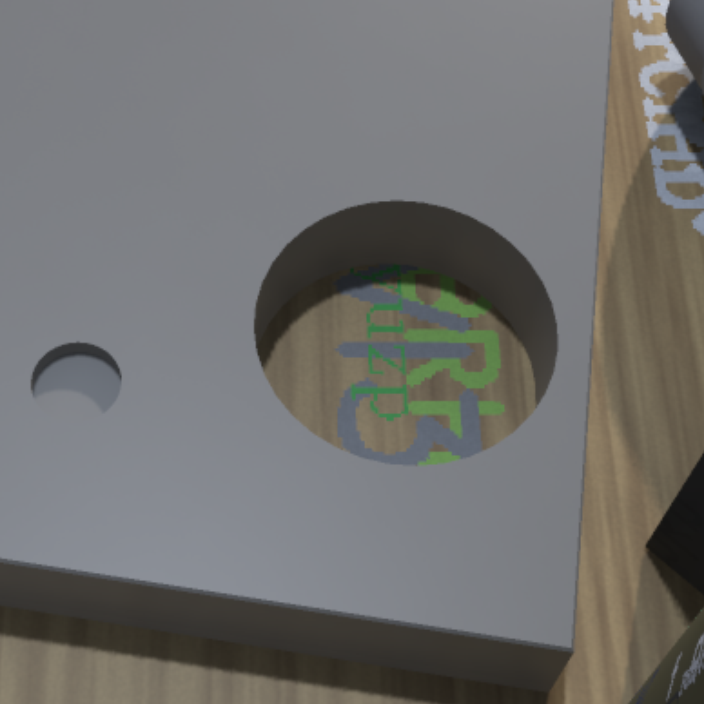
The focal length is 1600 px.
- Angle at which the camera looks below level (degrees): 61
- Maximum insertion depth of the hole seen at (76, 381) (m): 0.003
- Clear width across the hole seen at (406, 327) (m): 0.051
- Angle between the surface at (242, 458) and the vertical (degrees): 90
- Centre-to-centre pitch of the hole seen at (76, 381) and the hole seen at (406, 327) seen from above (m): 0.056
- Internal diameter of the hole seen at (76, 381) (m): 0.015
